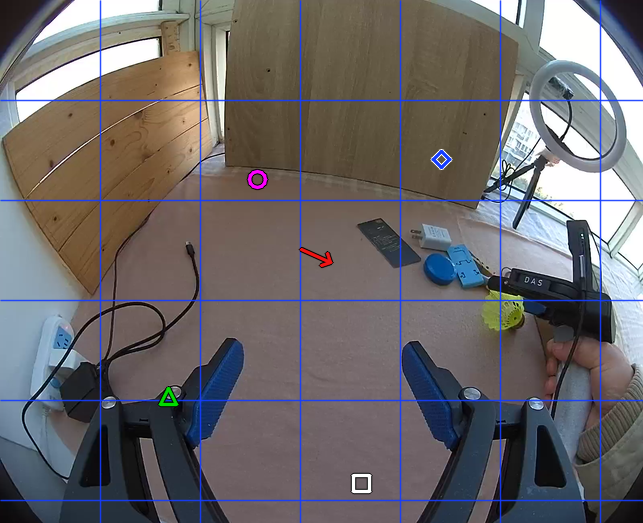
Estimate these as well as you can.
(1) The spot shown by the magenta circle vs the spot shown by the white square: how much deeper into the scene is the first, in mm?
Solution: 272 millimeters
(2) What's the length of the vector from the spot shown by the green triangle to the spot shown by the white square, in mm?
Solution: 198 millimeters
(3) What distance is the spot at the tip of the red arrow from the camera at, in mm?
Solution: 321 millimeters
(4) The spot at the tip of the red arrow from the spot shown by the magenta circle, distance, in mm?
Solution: 241 millimeters
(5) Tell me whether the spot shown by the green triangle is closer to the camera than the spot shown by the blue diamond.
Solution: yes
